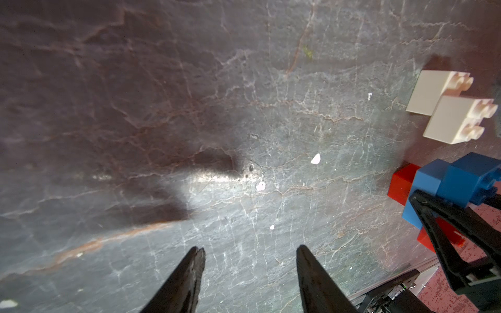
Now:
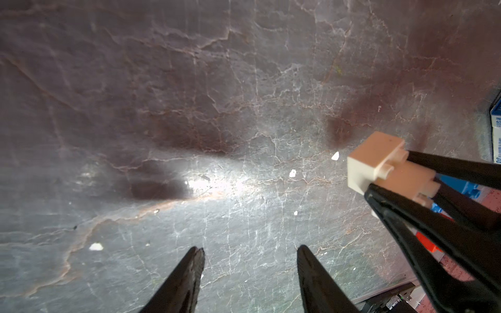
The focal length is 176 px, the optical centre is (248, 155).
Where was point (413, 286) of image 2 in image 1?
[418, 272]
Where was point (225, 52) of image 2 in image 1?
[125, 43]
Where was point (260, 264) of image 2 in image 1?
[235, 283]
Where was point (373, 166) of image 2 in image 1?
moved
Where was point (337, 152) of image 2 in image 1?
[318, 155]
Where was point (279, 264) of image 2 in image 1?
[259, 279]
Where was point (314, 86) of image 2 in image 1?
[275, 78]
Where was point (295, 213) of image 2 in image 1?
[271, 227]
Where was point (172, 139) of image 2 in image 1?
[74, 170]
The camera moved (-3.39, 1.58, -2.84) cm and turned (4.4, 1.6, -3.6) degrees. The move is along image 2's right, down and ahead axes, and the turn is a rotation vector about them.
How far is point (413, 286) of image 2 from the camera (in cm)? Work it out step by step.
Same point in image 1: (418, 272)
Lens distortion: small, but non-square pixels can throw off triangulation
Estimated depth: about 43.8 cm
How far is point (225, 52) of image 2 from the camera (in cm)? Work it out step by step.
Same point in image 1: (125, 43)
Lens distortion: small, but non-square pixels can throw off triangulation
Estimated depth: about 9.8 cm
